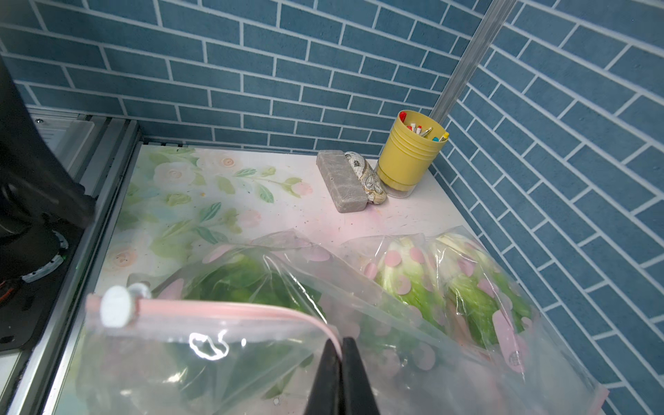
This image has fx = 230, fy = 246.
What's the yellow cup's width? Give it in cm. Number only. 10.6
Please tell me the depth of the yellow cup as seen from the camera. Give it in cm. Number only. 49.8
